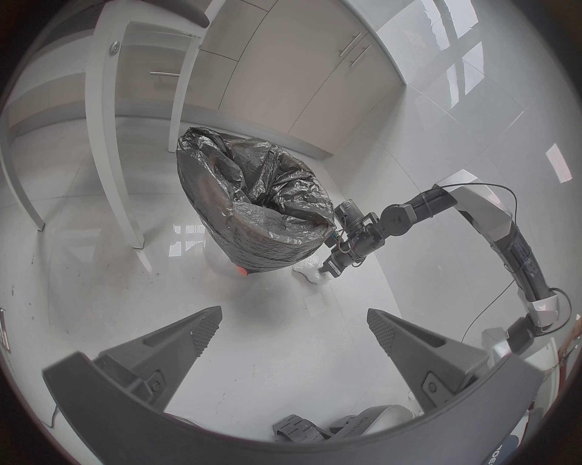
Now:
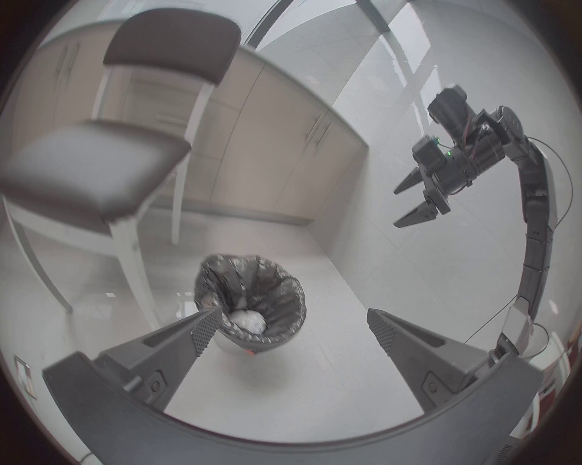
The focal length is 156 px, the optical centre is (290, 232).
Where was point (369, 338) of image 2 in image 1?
[376, 288]
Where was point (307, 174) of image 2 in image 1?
[334, 96]
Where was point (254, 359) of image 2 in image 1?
[250, 286]
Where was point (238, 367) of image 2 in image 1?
[231, 296]
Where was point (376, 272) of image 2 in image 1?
hidden
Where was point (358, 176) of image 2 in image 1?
[389, 114]
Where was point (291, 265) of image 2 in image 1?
hidden
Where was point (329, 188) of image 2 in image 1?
[355, 120]
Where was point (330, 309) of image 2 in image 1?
hidden
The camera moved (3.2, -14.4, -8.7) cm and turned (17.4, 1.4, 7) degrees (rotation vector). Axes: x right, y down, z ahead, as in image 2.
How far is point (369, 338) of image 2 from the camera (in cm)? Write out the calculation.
Match in image 1: (376, 288)
Lens distortion: too large to triangulate
Depth ≈ 68.1 cm
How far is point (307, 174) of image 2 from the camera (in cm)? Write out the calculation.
Match in image 1: (334, 96)
Lens distortion: too large to triangulate
Depth ≈ 88.5 cm
